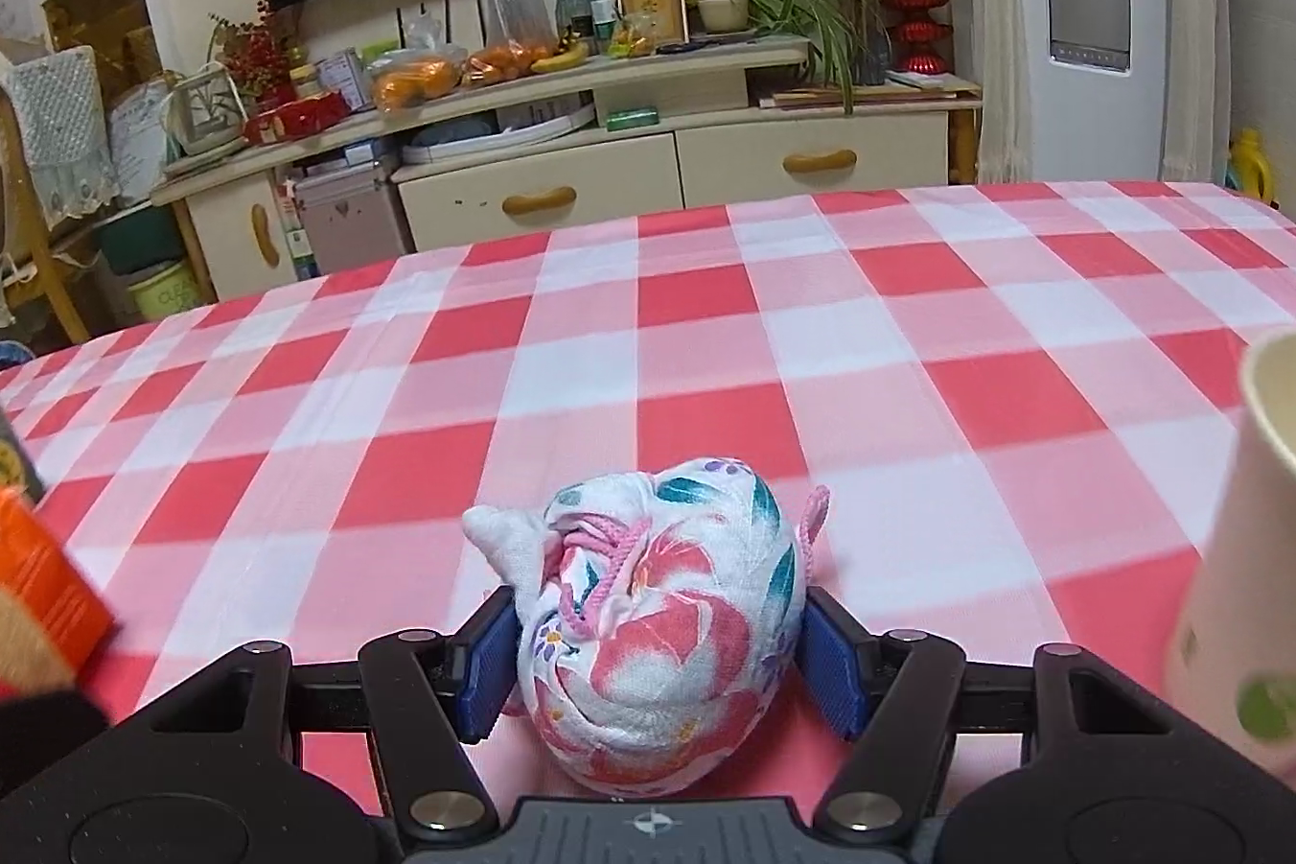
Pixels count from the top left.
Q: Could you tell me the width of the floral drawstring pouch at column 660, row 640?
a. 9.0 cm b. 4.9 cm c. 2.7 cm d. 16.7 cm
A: b.
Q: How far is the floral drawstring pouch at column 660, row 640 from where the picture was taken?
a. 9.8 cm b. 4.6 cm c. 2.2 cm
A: a.
